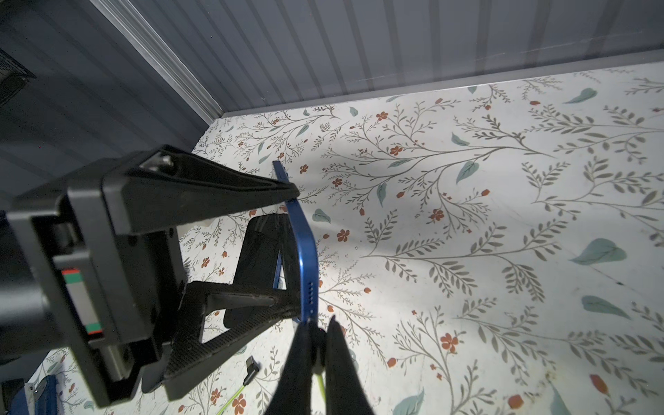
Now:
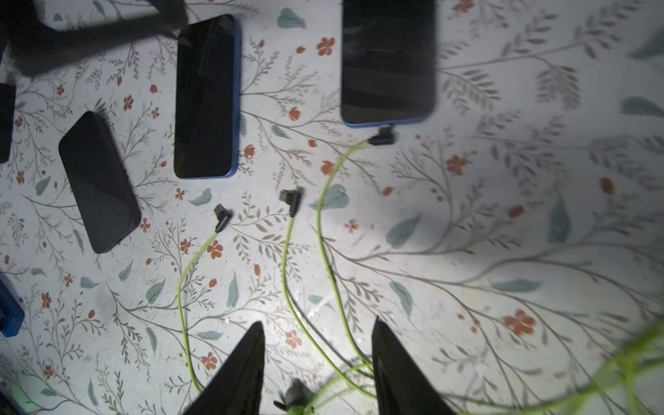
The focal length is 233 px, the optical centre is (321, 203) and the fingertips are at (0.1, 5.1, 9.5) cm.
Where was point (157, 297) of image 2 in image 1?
out of view
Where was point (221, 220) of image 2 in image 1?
[250, 372]
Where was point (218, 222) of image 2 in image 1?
[247, 374]
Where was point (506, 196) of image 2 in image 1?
[502, 383]
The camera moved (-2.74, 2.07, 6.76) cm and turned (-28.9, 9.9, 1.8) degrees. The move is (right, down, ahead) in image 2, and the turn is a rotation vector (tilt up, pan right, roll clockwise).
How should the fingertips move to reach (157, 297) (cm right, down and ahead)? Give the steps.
Match in image 1: out of view, so can't triangulate
Estimated depth ≈ 23.7 cm
Right of the camera ≈ -16.7 cm
Down from the camera ≈ 8.9 cm
From the fingertips = (right, down, depth) − fingertips = (-16.7, 8.9, 23.7) − (0.1, 5.1, 9.5) = (-16.8, 3.8, 14.2) cm
Between the fingers? no
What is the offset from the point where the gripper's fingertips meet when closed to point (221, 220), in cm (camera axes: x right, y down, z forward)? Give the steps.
Match in image 1: (250, 372)
Lens distortion: small, but non-square pixels can throw off triangulation
Estimated depth ≈ 21.5 cm
Right of the camera ≈ -9.2 cm
Down from the camera ≈ 1.4 cm
From the fingertips = (right, down, depth) − fingertips = (-9.2, 1.4, 21.5) − (0.1, 5.1, 9.5) = (-9.3, -3.7, 12.0) cm
Between the fingers? no
